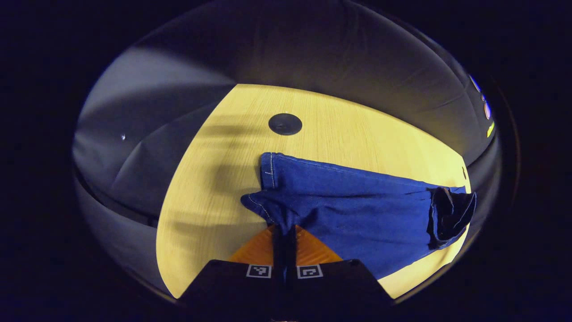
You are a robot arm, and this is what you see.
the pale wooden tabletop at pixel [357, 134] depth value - 23.4 centimeters
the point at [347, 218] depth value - 14.7 centimeters
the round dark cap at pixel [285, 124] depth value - 23.3 centimeters
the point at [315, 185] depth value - 17.2 centimeters
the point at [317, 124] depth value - 23.8 centimeters
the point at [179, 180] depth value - 17.3 centimeters
